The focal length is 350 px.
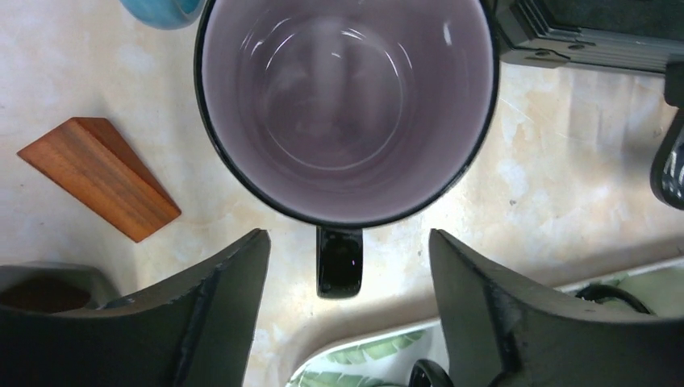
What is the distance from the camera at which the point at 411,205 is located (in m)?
0.110

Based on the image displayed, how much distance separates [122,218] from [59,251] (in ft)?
0.136

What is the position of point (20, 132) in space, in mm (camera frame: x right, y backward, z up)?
(-158, -166, 29)

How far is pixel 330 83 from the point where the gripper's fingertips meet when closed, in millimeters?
80

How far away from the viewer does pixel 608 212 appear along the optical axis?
0.219 meters

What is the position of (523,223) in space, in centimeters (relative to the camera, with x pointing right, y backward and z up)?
(10.8, -21.2, -1.8)

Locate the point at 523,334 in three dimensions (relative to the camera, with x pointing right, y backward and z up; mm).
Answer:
(35, -70, -28)

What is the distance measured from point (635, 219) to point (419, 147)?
0.599 ft

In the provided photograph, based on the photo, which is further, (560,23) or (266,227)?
(266,227)

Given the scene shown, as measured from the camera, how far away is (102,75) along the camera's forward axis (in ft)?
0.546

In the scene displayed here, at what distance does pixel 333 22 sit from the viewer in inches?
6.54

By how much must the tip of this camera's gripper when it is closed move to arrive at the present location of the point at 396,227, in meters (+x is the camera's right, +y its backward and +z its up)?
(0.028, -0.053, 0.000)

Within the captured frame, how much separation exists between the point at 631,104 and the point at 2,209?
13.72 inches

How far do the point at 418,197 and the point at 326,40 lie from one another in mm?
102

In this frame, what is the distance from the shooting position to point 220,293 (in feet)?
0.309

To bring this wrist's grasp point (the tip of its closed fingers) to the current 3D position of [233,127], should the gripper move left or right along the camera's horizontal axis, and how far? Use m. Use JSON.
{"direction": "left", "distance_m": 0.033}

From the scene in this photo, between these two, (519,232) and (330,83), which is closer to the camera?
(330,83)

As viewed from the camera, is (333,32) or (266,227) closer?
(333,32)

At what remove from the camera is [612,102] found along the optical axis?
0.204m

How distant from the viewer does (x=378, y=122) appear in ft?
0.598

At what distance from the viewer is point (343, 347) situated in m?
0.191

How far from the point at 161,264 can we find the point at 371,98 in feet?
0.471

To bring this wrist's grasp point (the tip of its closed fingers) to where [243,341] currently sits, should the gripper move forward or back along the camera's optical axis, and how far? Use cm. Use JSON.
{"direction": "back", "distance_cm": 3.4}

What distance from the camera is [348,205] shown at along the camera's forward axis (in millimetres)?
113

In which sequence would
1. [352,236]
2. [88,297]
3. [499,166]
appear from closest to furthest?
[352,236], [88,297], [499,166]

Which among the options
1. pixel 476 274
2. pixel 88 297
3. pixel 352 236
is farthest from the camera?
pixel 88 297

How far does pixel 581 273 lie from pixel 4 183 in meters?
0.331
